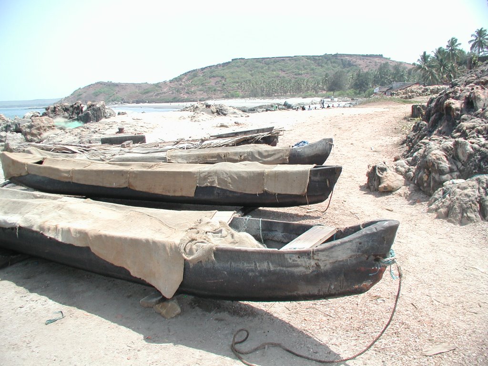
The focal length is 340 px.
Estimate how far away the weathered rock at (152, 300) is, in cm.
373.6
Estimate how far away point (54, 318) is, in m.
3.738
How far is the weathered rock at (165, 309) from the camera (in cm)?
367.0
